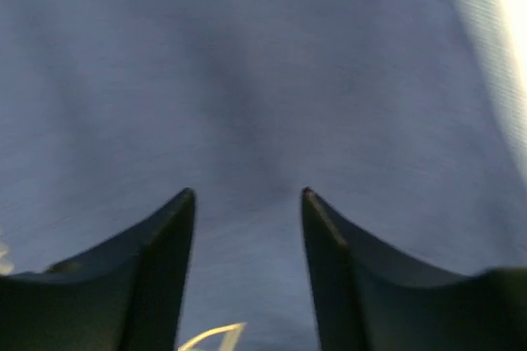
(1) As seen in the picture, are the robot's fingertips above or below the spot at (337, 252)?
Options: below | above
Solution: above
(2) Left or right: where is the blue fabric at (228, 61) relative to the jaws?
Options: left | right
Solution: left
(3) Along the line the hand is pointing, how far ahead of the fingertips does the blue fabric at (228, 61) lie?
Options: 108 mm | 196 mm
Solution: 108 mm
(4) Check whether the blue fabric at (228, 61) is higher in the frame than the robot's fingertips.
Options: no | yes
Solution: yes
